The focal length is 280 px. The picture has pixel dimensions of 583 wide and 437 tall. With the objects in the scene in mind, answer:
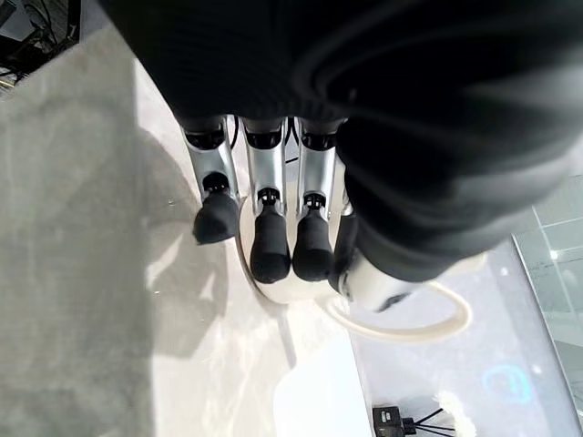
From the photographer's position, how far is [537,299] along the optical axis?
500 mm

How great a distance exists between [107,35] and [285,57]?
4.42 inches

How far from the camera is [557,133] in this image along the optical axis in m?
0.045

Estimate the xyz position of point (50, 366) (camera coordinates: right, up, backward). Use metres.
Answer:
(-0.092, -0.048, -0.107)

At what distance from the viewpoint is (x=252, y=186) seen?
0.148 m

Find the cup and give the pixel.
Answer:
(277,292)

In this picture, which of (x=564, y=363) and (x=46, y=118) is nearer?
(x=46, y=118)

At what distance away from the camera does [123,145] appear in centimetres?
11.7

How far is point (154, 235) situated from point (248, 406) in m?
0.099

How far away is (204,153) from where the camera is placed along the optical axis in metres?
0.119

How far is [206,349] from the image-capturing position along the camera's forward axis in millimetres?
134

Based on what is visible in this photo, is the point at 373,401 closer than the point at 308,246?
No

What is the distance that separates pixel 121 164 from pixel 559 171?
0.444ft

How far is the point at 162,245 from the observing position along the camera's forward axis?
0.124 meters

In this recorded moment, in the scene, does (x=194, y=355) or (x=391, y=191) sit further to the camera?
(x=194, y=355)

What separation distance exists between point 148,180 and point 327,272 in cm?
8.7

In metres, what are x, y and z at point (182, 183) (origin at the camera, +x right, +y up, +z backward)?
(-0.058, 0.027, -0.144)

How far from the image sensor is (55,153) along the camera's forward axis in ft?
0.375
